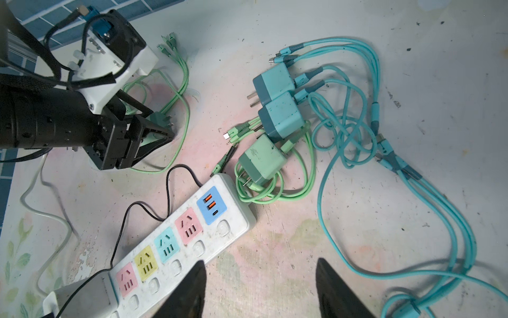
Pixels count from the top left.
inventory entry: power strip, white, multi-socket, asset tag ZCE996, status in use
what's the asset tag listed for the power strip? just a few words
asset tag ZCE996
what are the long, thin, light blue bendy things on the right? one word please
cables
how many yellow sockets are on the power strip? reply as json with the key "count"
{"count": 1}
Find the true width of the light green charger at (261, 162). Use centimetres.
~4.5 cm
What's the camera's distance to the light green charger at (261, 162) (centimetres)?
~20.7 cm
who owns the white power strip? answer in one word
unknown
